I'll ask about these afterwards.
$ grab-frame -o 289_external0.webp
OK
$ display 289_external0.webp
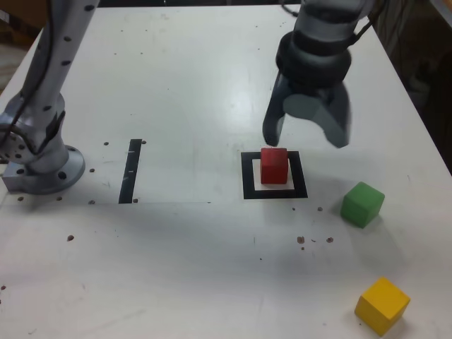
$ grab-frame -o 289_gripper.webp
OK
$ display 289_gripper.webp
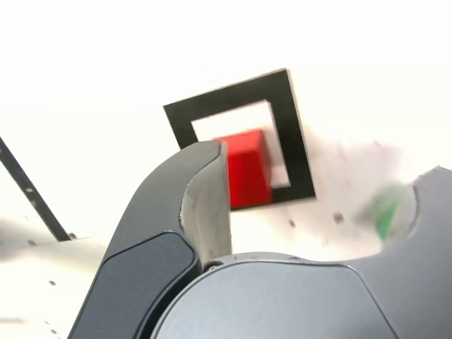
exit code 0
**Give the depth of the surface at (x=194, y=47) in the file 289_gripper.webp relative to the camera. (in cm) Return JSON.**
{"result_cm": 19.1}

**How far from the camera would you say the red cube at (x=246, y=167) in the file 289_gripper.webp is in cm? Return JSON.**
{"result_cm": 18.2}

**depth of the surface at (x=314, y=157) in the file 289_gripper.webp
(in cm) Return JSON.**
{"result_cm": 21.0}

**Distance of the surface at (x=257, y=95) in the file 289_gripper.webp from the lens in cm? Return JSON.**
{"result_cm": 19.8}

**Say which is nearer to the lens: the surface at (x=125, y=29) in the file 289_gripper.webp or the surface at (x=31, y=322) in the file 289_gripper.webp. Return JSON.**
{"result": "surface at (x=125, y=29) in the file 289_gripper.webp"}

